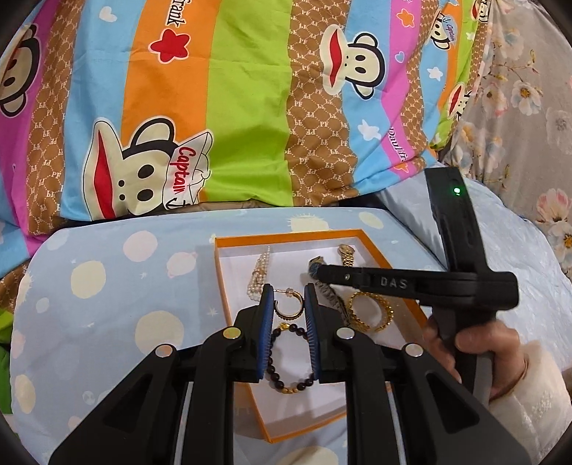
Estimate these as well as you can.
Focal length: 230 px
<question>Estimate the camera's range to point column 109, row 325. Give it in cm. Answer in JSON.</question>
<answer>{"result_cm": 15.5}</answer>
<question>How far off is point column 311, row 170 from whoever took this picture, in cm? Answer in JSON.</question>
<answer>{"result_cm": 40.0}</answer>
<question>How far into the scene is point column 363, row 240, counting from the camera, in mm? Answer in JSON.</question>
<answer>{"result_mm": 314}</answer>
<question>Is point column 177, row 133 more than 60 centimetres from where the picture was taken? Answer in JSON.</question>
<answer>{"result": false}</answer>
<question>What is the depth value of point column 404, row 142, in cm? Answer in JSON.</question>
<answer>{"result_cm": 52.7}</answer>
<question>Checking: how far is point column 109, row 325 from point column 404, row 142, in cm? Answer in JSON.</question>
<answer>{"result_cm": 70.8}</answer>
